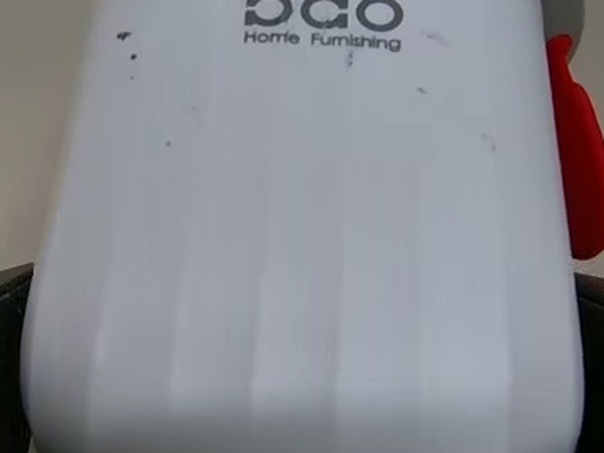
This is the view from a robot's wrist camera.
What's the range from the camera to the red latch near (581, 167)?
9.7 centimeters
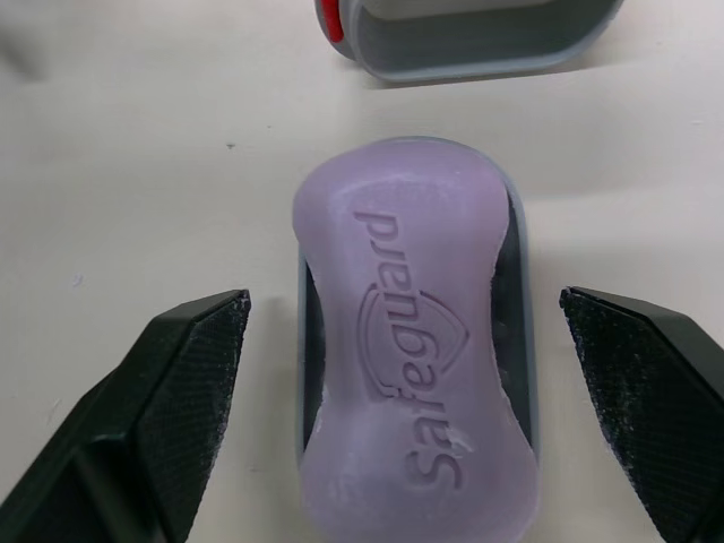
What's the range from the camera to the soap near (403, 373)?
8.2 centimeters
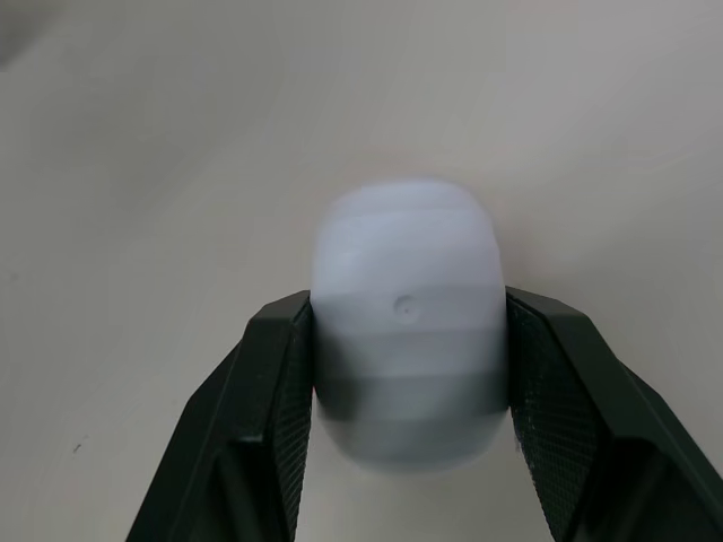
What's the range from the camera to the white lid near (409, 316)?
8.1 centimeters
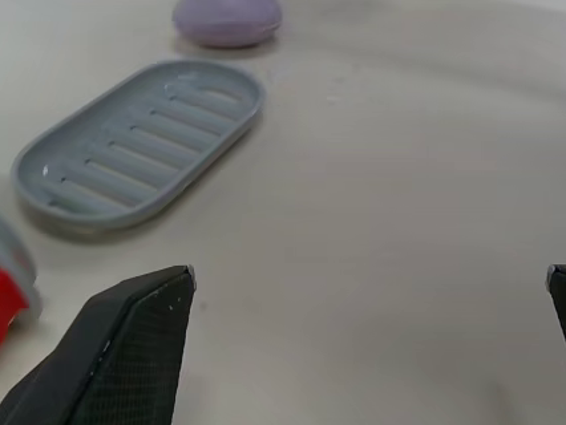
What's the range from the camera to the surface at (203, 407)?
10.4 centimeters
